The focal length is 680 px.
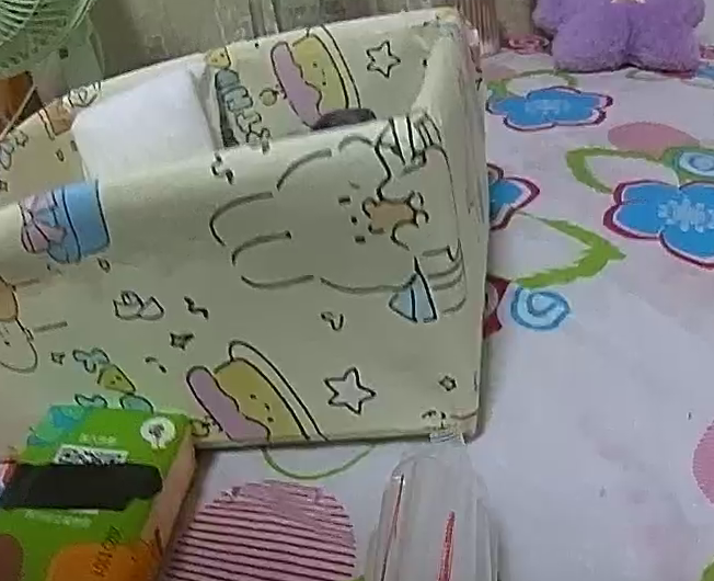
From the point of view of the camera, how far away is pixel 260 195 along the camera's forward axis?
15.2 centimetres

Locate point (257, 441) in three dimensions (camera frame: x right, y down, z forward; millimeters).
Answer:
(-31, 45, 201)

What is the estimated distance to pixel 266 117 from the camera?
29.3 cm

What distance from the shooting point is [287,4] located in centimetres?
50.2

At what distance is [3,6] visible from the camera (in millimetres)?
440

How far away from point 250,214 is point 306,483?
8.4cm

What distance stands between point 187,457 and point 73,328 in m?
0.052

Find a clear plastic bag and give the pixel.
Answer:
[429,528]

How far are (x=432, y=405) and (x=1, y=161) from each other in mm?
209

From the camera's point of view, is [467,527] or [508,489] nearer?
[467,527]

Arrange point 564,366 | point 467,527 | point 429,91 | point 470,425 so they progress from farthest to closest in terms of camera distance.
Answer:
point 564,366
point 470,425
point 429,91
point 467,527

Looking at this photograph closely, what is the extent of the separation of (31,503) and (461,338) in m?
0.126

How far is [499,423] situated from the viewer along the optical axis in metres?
0.195

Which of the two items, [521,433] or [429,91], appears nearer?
[429,91]

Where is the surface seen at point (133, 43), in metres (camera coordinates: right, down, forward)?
(-0.243, -0.278, 0.676)

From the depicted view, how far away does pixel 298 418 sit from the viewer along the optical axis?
192 mm

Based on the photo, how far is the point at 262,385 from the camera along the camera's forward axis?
188 millimetres

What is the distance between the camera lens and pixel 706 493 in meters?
0.156
